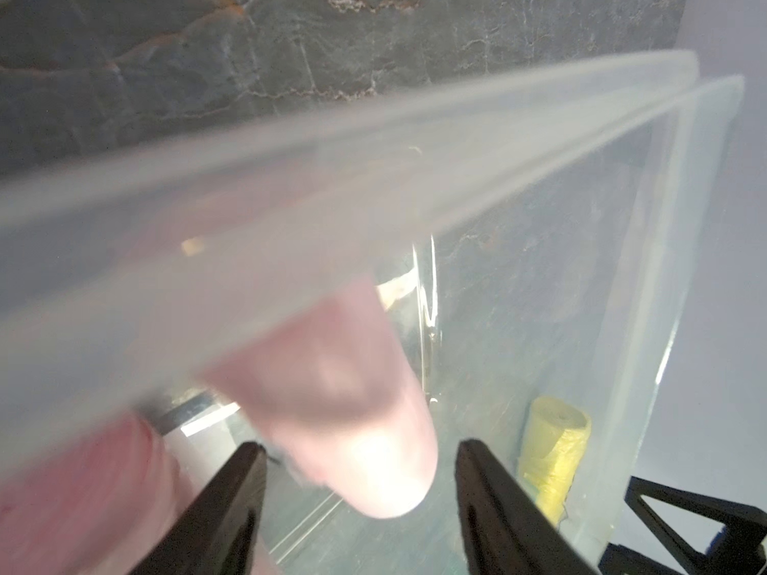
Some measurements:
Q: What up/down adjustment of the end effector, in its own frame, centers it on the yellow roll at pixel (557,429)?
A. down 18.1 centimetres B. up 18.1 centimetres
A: A. down 18.1 centimetres
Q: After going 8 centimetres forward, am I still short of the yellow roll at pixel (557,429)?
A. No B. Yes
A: B. Yes
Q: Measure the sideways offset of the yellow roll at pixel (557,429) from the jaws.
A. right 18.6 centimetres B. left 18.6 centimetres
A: A. right 18.6 centimetres
